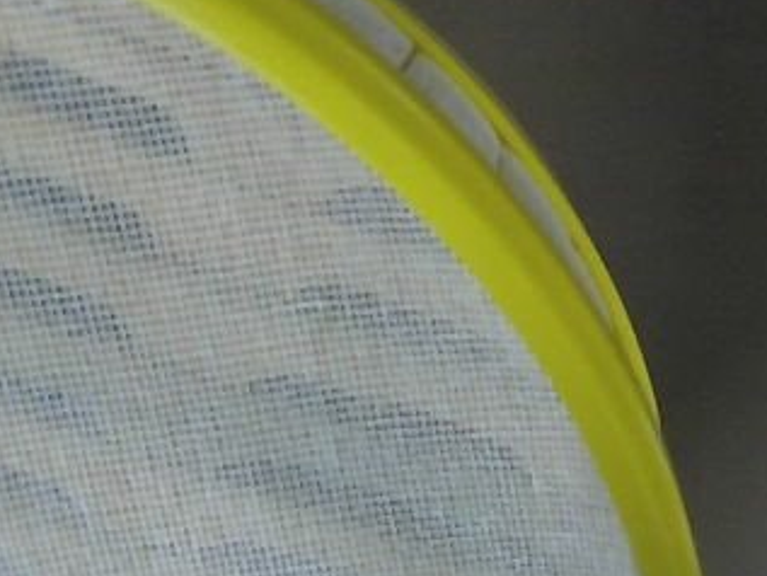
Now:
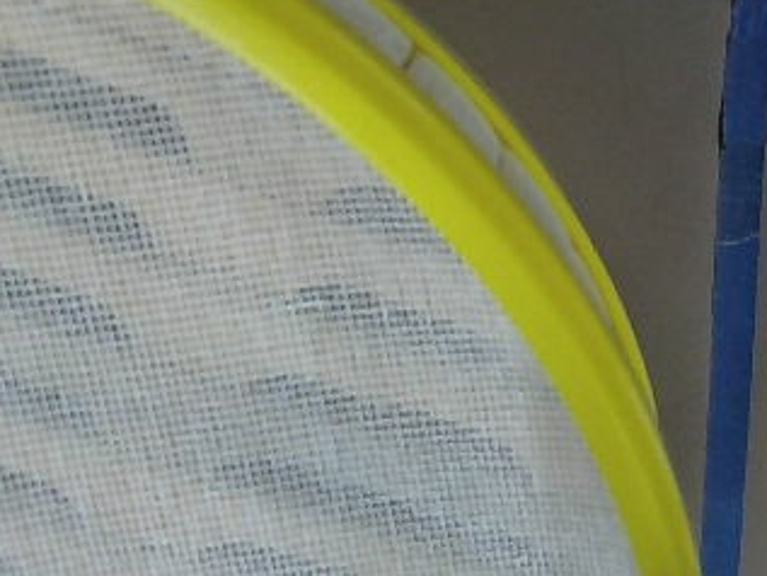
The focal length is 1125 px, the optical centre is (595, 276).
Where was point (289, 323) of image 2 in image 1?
moved
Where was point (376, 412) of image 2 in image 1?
moved
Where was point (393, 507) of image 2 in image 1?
moved
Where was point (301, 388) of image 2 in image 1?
moved
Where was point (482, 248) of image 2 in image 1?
moved
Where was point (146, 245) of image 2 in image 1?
moved
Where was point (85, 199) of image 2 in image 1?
moved
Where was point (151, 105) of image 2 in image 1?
moved
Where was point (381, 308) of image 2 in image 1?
moved
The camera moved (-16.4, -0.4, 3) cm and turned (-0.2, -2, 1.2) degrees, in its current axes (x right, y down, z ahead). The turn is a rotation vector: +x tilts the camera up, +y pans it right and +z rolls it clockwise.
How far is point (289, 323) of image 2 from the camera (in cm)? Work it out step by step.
In image 1: it moved, so can't triangulate
Depth by eye ≈ 15.2 cm
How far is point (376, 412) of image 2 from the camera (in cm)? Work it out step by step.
In image 1: it moved, so can't triangulate
Depth by eye ≈ 15.5 cm
